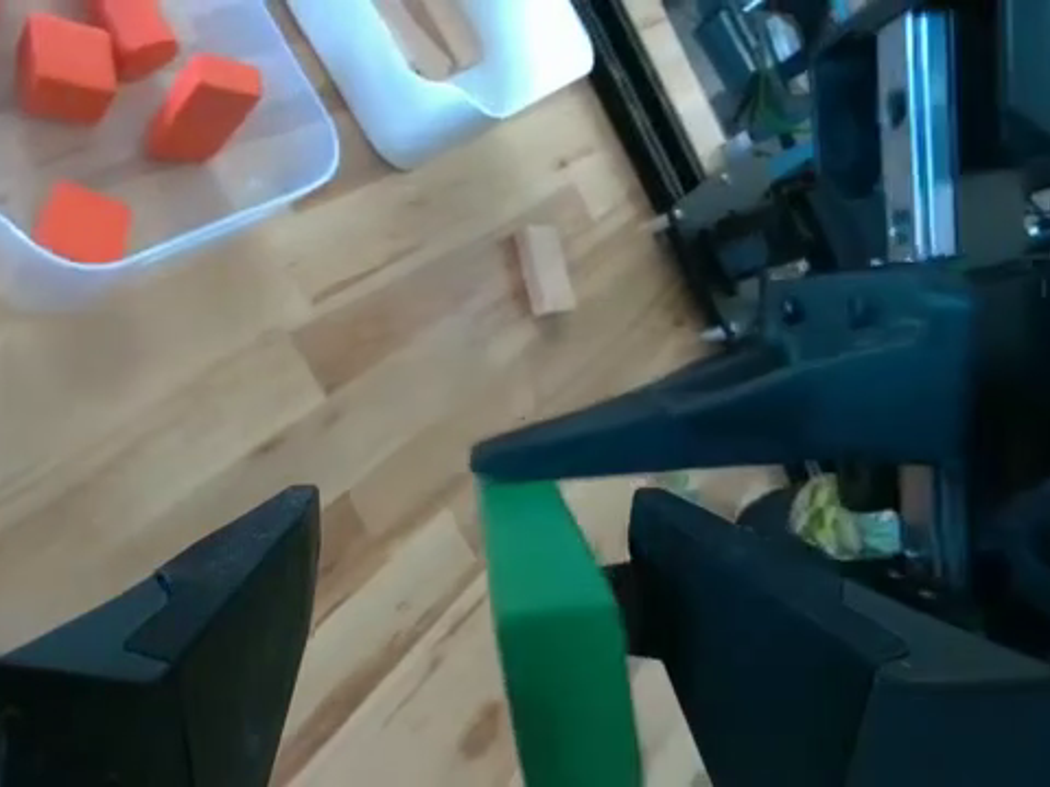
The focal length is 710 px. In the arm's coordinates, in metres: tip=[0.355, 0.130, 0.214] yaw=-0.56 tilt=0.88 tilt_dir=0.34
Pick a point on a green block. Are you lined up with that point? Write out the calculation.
Green block: at (558, 624)
Where the gripper would land if lowered straight down: (490, 522)
Error right in the image ≈ -0.008 m (measured in the arm's xy plane; from this camera angle, the point appears right of the landing spot)
Error up in the image ≈ -0.016 m
Image right, in the arm's axes = (cos(yaw), sin(yaw)) = (cos(-0.56), sin(-0.56)) = (0.847, -0.531)
Image up, in the arm's axes = (-sin(yaw), cos(yaw)) = (0.531, 0.847)
Move = error right · image right + error up · image up = -0.008 · (0.847, -0.531) + (-0.016) · (0.531, 0.847) = (-0.015, -0.009) m
New position = tip + move = (0.355, 0.130) + (-0.015, -0.009) = (0.340, 0.121) m
Length of the move = √((-0.015)² + (-0.009)²) = 0.017 m
Lined up (within 0.02 m)? 0.017 < 0.02, so yes
